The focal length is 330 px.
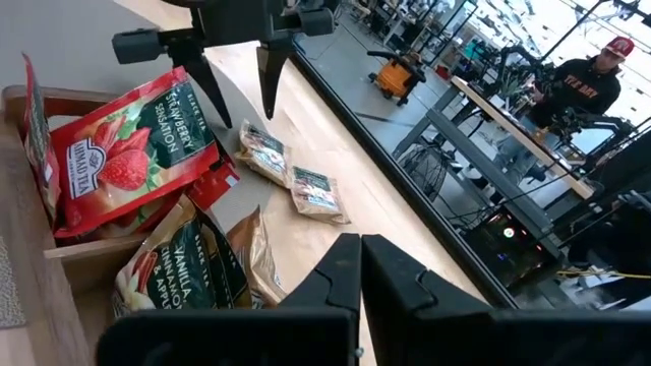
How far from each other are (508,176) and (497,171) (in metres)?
0.105

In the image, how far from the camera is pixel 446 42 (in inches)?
171.11

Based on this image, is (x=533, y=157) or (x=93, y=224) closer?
(x=93, y=224)

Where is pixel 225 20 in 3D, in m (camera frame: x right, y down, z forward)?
(-0.070, -0.112, 0.224)

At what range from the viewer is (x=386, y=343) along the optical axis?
0.249 ft

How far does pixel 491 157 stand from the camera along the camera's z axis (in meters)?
2.585

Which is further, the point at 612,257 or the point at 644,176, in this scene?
the point at 612,257

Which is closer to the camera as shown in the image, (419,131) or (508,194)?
(508,194)

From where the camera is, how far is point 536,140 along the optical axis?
93.42 inches

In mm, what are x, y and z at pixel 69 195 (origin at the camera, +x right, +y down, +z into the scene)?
(-112, 5, 142)

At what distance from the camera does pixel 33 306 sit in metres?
0.148

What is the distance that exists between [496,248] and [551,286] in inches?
30.54

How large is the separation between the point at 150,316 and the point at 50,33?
0.359m

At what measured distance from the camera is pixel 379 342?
0.264ft

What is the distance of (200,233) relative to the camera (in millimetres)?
142

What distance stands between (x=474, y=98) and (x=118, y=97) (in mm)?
2521

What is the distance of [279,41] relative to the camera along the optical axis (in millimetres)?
282
